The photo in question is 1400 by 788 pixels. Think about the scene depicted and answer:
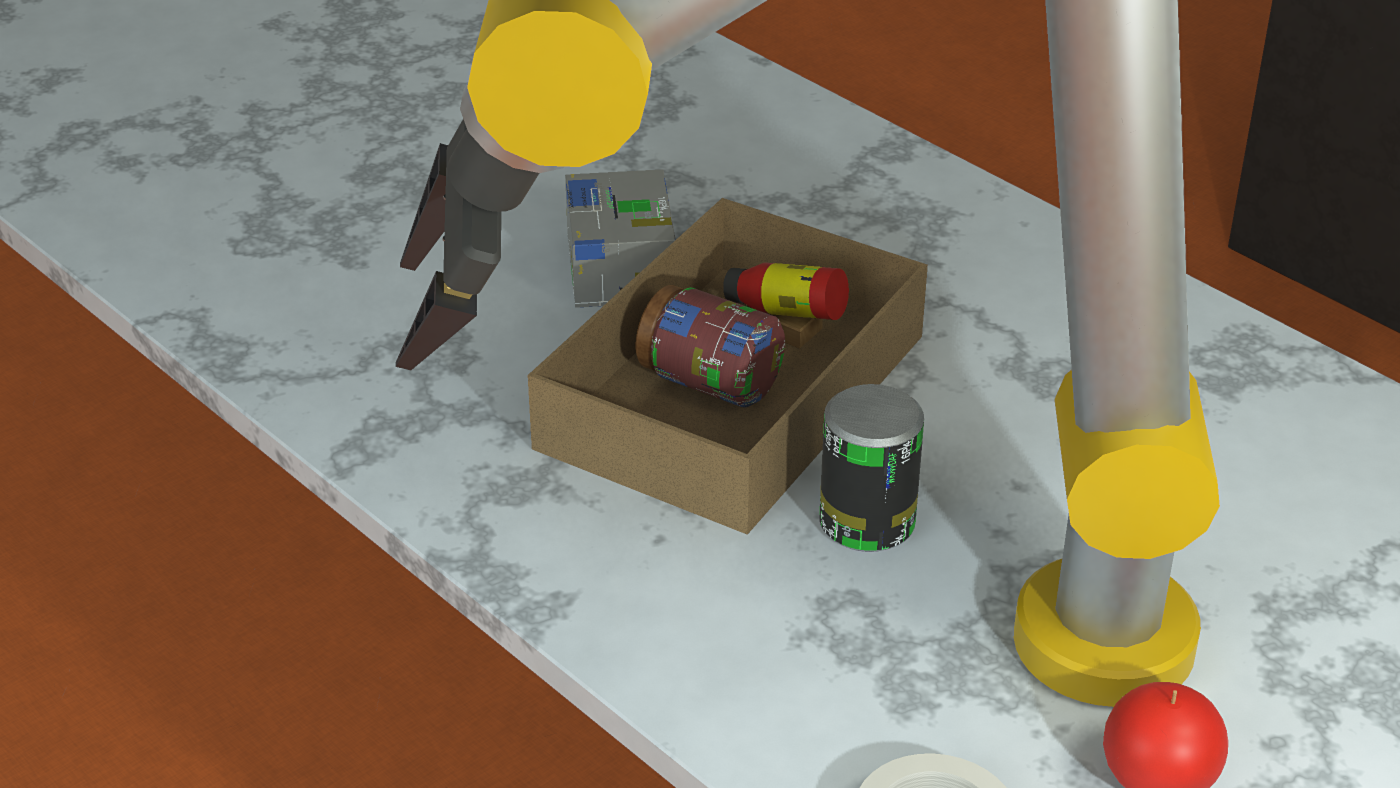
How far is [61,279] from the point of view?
1982 millimetres

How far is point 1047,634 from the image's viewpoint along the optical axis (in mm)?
1550

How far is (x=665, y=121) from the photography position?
2.173 m

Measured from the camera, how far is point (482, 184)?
1.308 meters

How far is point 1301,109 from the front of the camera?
3061mm

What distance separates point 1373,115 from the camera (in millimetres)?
2976

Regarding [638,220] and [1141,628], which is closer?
[1141,628]

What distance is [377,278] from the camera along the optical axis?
1.956 meters

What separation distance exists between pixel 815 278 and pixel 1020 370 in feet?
0.630

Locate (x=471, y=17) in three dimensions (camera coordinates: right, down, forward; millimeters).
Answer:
(-243, -401, 2342)

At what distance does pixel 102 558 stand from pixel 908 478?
1414 millimetres

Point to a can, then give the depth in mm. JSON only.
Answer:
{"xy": [870, 467], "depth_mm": 1615}

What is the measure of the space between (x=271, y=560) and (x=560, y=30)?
165.0 centimetres

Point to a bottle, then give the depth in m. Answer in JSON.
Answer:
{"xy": [789, 290], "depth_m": 1.833}

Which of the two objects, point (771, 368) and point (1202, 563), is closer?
point (1202, 563)

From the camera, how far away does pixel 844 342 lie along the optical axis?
187.8cm

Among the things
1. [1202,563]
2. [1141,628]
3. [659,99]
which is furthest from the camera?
[659,99]

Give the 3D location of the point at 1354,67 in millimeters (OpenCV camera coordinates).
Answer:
(883, -440, 2966)

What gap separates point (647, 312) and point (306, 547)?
1075 millimetres
